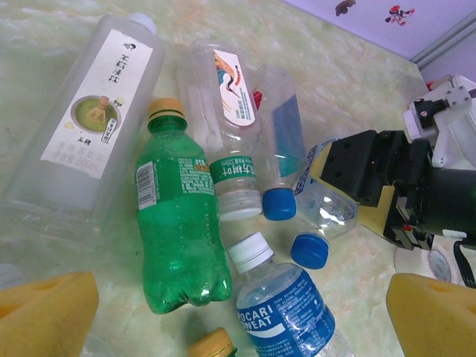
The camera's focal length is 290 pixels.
Find the true width of the green bottle near (178,230).
A: 23.5 cm
B: 11.2 cm
C: 49.4 cm
D: 5.3 cm
D

For this image, determine the depth of the blue-labelled bottle near (286,316).
A: 19.5 cm
B: 13.5 cm
C: 40.8 cm
D: 28.2 cm
A

